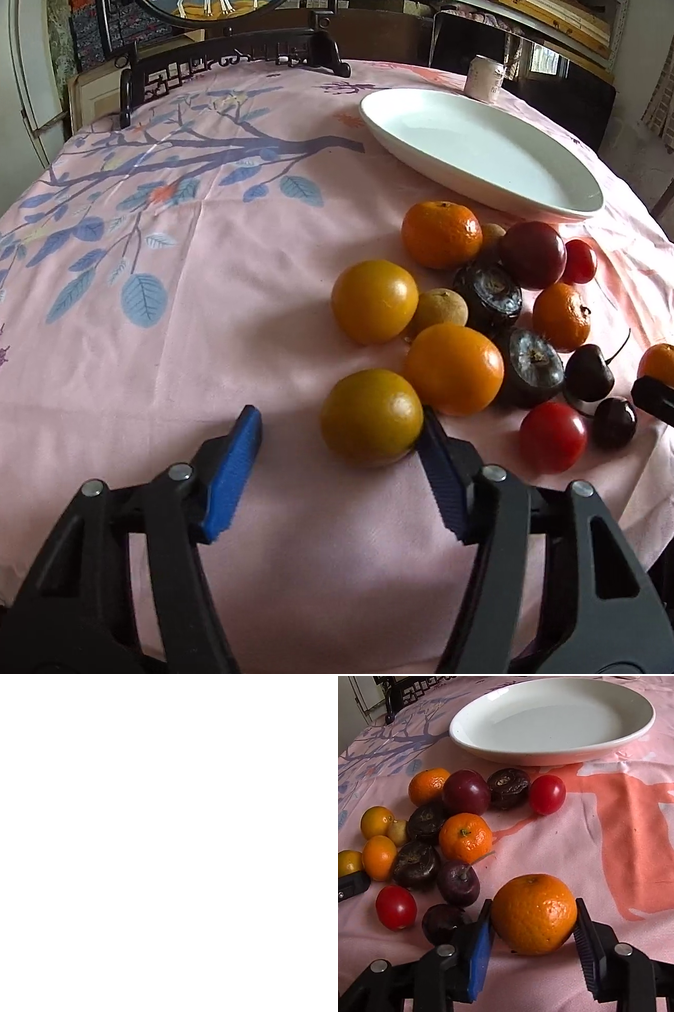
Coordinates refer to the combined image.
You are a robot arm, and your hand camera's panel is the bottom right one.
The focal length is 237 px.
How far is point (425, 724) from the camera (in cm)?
37.2
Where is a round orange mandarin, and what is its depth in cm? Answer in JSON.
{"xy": [534, 914], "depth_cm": 9.7}
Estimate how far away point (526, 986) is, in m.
0.107
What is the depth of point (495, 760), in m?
0.212
